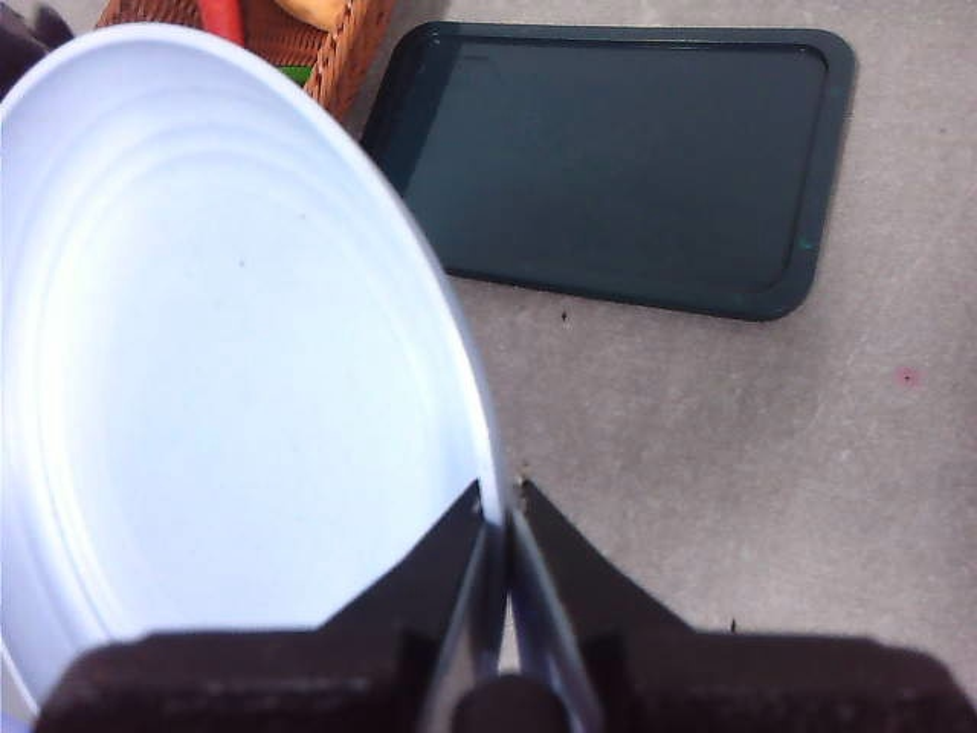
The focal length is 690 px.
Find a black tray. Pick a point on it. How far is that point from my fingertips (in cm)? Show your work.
Where the fingertips would meet: at (506, 529), depth ≈ 12.3 cm
Black tray: at (611, 170), depth ≈ 37.4 cm
Ahead = object depth − fingertip depth = 37.4 − 12.3 = 25.1 cm
Right of the fingertips ≈ 5.9 cm
Down from the fingertips ≈ -13.5 cm
Straight-line distance = √(ahead² + right² + down²) = √(25.1² + 5.9² + (-13.5)²) = 29.1 cm
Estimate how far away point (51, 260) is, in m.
0.185
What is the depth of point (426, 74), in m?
0.434
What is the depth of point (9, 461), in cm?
19.9
